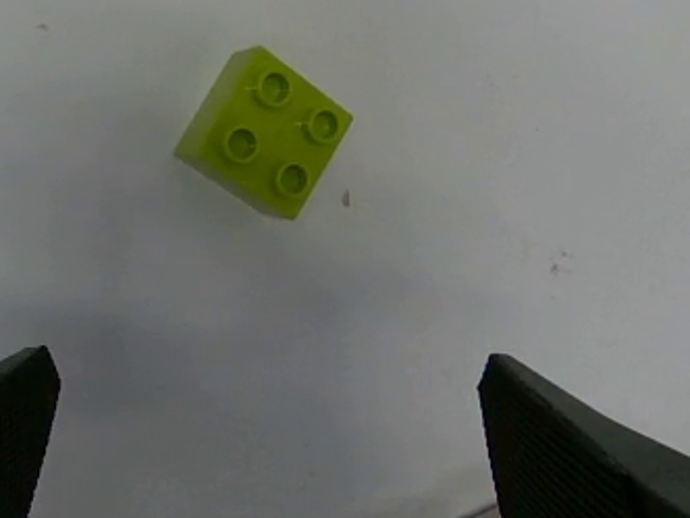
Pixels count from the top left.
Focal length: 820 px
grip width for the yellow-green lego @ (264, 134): 3.4 cm.
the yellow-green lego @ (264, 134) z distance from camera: 19.9 cm.
